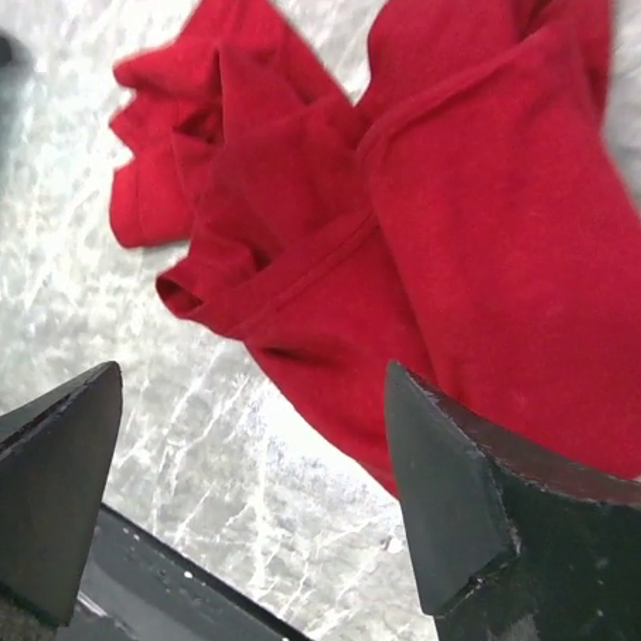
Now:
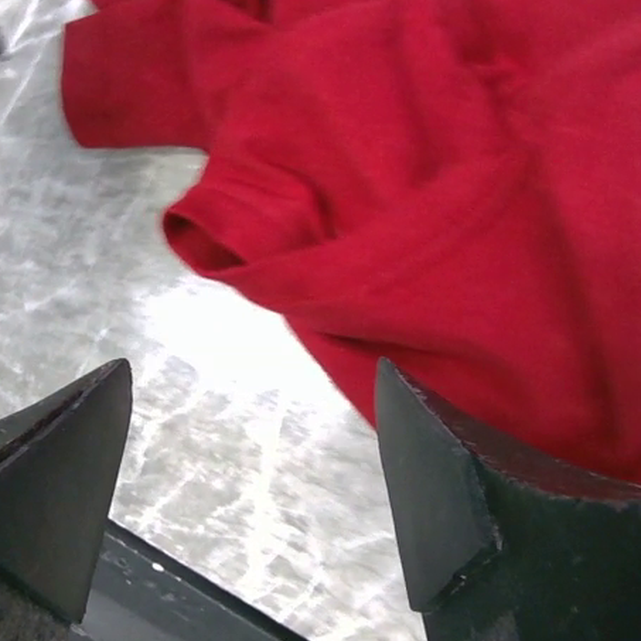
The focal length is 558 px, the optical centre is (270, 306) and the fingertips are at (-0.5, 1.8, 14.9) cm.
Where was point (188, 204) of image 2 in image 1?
[174, 271]
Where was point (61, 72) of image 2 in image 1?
[110, 201]
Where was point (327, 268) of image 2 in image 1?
[248, 297]
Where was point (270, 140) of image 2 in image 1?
[222, 220]
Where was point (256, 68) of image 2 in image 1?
[210, 175]
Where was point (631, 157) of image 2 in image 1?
[412, 193]
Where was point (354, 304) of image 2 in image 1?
[267, 320]
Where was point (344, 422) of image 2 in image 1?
[311, 432]
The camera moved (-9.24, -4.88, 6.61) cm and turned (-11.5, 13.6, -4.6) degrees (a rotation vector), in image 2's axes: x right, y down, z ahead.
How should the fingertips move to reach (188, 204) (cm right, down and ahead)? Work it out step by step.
Same point in image 1: (174, 271)
Lens distortion: small
Corrected for the turn = (174, 271) rotated by (11.5, -13.6, 4.6) degrees = (31, 134)
Parallax in x = 31 - 188 = -157 px
Pixels from centre = 31 - 270 = -239 px
Depth = (focal length * move right - pixels from centre * move ahead) / parallax = (558 * (-9.24) - (-239) * 6.61) / (-157) = (-5155.92 - (-1579.79)) / (-157) = -3576.13 / (-157) = 22.8 cm
Right of the camera = (x - centre x) * depth / focal length = (188 - 270) * 22.8 / 558 = -3.4 cm
Down from the camera = (y - centre y) * depth / focal length = (204 - 306) * 22.8 / 558 = -4.2 cm
Offset = (right, down, depth) - fingertips = (-3.4, -4.2, 22.8) - (-0.5, 1.8, 14.9) = (-2.9, -6.0, 7.9) cm
Would the fingertips close on that exact spot? no
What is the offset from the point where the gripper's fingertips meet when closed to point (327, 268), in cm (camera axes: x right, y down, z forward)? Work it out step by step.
Same point in image 1: (248, 297)
Lens distortion: small
Corrected for the turn = (248, 297) rotated by (11.5, -13.6, 4.6) degrees = (114, 173)
Parallax in x = 114 - 327 = -213 px
Pixels from centre = 114 - 270 = -156 px
Depth = (focal length * move right - pixels from centre * move ahead) / parallax = (558 * (-9.24) - (-156) * 6.61) / (-213) = (-5155.92 - (-1031.16)) / (-213) = -4124.76 / (-213) = 19.4 cm
Right of the camera = (x - centre x) * depth / focal length = (327 - 270) * 19.4 / 558 = 2.0 cm
Down from the camera = (y - centre y) * depth / focal length = (268 - 306) * 19.4 / 558 = -1.3 cm
Offset = (right, down, depth) - fingertips = (2.0, -1.3, 19.4) - (-0.5, 1.8, 14.9) = (2.5, -3.1, 4.5) cm
Would the fingertips close on that exact spot? no
